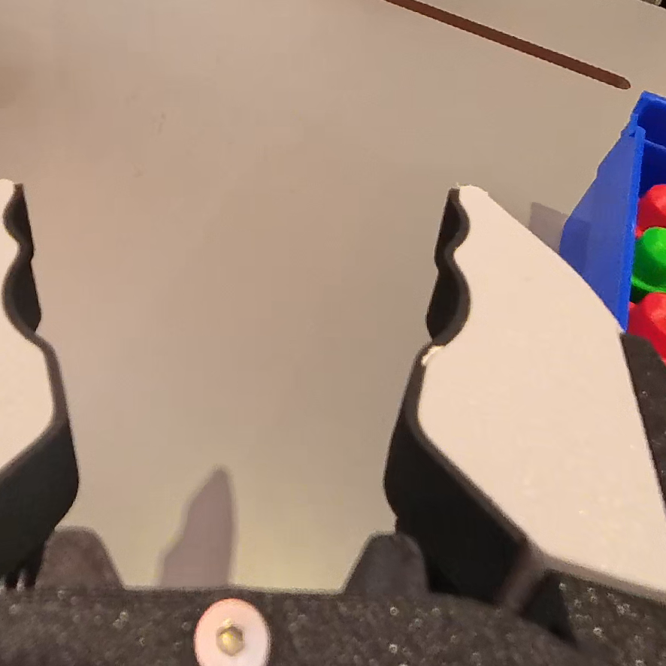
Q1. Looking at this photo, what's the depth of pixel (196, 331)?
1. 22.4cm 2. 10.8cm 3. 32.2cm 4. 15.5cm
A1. 3.

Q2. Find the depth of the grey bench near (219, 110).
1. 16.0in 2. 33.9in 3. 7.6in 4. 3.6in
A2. 1.

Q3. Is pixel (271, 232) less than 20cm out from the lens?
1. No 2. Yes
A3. 1.

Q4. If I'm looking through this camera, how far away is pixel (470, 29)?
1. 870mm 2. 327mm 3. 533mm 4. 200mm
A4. 3.

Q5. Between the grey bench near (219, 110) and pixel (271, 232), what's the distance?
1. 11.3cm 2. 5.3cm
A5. 1.

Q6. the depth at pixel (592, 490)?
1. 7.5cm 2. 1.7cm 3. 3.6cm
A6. 1.

